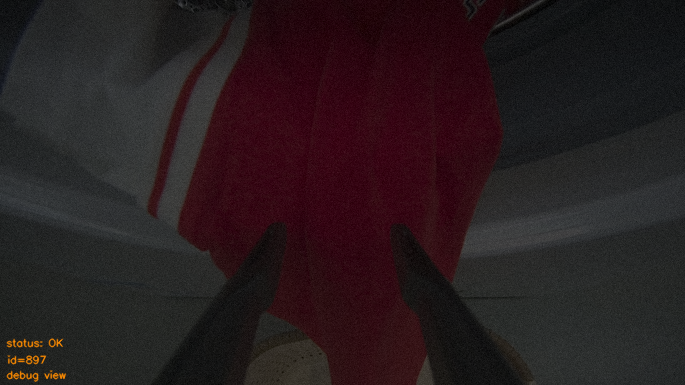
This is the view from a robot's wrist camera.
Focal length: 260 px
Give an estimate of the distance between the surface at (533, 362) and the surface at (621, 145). ~16.5 inches
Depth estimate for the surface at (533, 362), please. ~15.1 inches
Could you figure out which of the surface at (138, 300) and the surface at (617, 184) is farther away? The surface at (138, 300)
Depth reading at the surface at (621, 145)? ~4.3 inches
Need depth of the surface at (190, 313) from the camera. ~13.3 inches
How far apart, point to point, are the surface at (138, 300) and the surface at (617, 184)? ~18.5 inches
